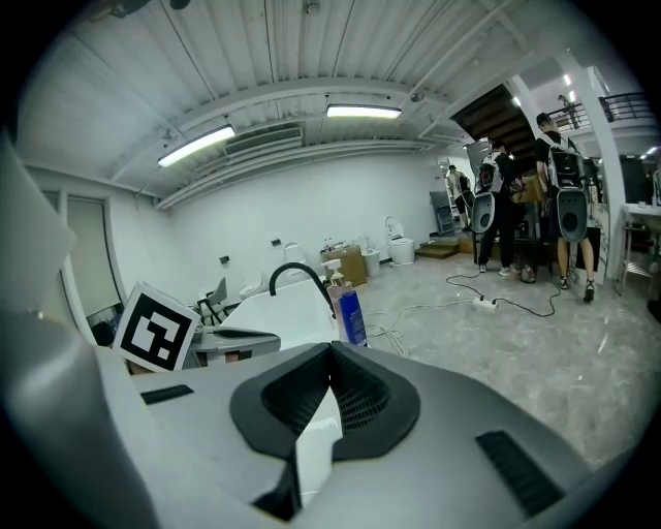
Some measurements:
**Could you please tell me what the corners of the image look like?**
Dark, with heavy fisheye vignetting.

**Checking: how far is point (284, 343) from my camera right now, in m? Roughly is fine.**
1.2 m

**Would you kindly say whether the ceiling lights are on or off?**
The ceiling lights are on.

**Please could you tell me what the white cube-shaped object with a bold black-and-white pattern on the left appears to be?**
It appears to be a cube bearing a square fiducial marker, the kind used for visual tracking.

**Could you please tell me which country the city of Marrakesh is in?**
Marrakesh is in Morocco.

